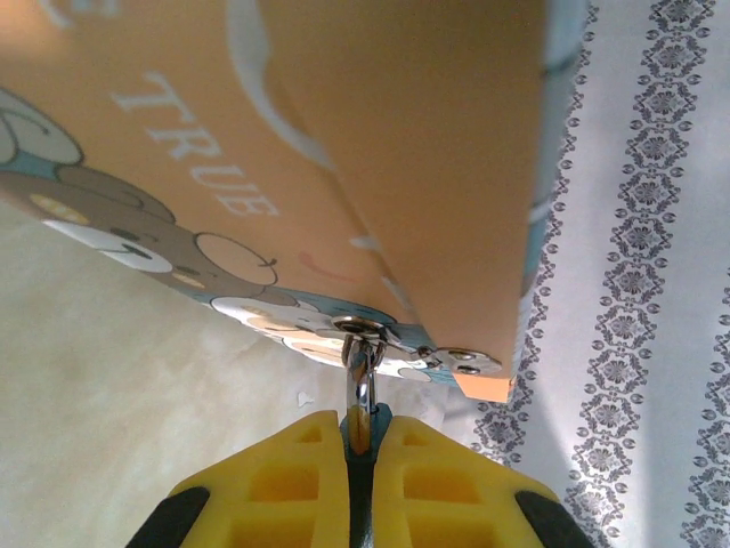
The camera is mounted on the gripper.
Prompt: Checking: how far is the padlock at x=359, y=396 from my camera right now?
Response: 8.4 cm.

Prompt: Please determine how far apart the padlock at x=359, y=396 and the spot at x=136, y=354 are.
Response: 5.5 cm.

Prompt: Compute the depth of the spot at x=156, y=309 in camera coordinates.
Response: 10.7 cm.

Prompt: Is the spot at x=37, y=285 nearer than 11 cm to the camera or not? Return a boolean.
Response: True

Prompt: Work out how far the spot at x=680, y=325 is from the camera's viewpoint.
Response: 56.7 cm.

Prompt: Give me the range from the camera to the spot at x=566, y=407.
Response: 61.0 cm.

